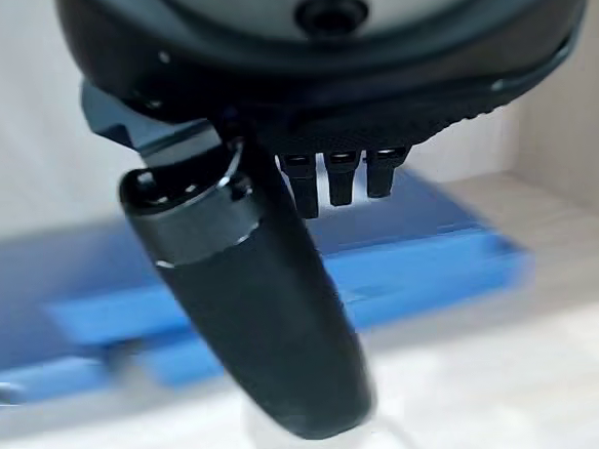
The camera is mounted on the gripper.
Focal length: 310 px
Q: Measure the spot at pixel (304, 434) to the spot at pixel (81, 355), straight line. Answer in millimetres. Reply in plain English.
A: It's about 210 millimeters.
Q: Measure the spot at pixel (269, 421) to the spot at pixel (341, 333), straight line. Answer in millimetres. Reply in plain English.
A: It's about 147 millimeters.
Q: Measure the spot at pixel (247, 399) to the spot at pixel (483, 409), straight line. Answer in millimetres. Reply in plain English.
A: It's about 149 millimeters.
